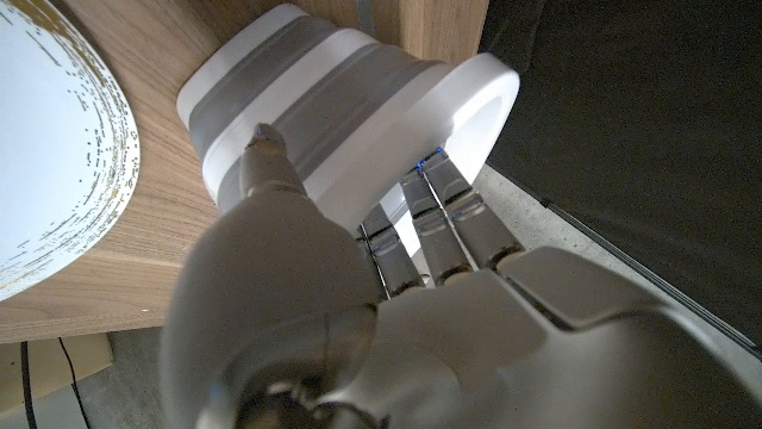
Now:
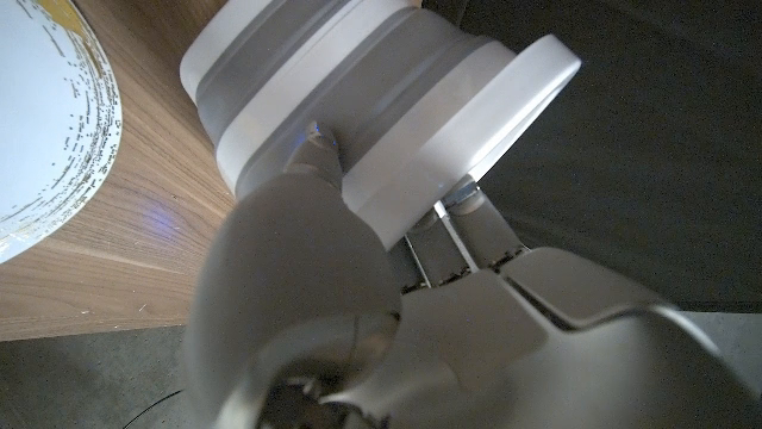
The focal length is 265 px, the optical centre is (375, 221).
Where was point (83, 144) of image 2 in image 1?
[105, 159]
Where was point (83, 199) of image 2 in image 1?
[115, 214]
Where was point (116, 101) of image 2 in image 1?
[126, 111]
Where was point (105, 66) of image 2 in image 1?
[104, 72]
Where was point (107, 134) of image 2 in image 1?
[126, 146]
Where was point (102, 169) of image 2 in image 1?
[128, 184]
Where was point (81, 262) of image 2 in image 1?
[132, 268]
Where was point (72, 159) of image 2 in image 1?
[97, 174]
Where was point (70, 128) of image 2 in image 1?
[89, 143]
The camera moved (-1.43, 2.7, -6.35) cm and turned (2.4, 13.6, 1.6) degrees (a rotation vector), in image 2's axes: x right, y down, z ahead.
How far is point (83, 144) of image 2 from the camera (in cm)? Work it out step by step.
In image 1: (105, 159)
Lens distortion: small
Without the rotation = (105, 159) rotated by (-2.4, -13.6, -1.6) degrees = (-66, 162)
Disparity in x = -66 - 83 = -149 px
Pixels from centre = -66 - 375 = -441 px
Depth = (focal length * move right - pixels from centre * move ahead) / disparity = (265 * (-1.43) - (-441) * (-6.35)) / (-149) = (-378.95 - 2800.35) / (-149) = -3179.3 / (-149) = 21.3 cm
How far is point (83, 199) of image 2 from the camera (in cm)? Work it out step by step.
In image 1: (115, 214)
Lens distortion: small
Without the rotation = (115, 214) rotated by (-2.4, -13.6, -1.6) degrees = (-50, 236)
Disparity in x = -50 - 83 = -133 px
Pixels from centre = -50 - 375 = -425 px
Depth = (focal length * move right - pixels from centre * move ahead) / disparity = (265 * (-1.43) - (-425) * (-6.35)) / (-133) = (-378.95 - 2698.75) / (-133) = -3077.7 / (-133) = 23.1 cm
